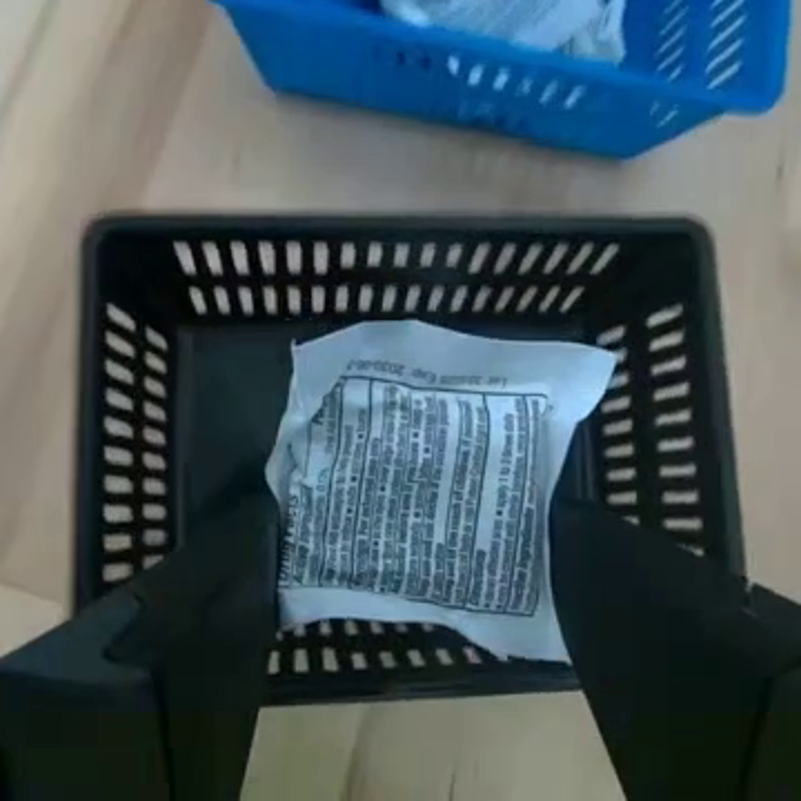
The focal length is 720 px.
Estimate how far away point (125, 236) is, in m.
0.169
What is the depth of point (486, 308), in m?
0.217
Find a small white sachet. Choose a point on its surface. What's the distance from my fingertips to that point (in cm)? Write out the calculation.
Where the fingertips would meet: at (419, 533), depth ≈ 11.0 cm
Small white sachet: at (419, 446), depth ≈ 10.3 cm
Ahead = object depth − fingertip depth = 10.3 − 11.0 = -0.7 cm
Right of the fingertips ≈ -0.1 cm
Down from the fingertips ≈ -1.4 cm
Distance = √(ahead² + right² + down²) = √((-0.7)² + (-0.1)² + (-1.4)²) = 1.6 cm
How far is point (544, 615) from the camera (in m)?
0.102
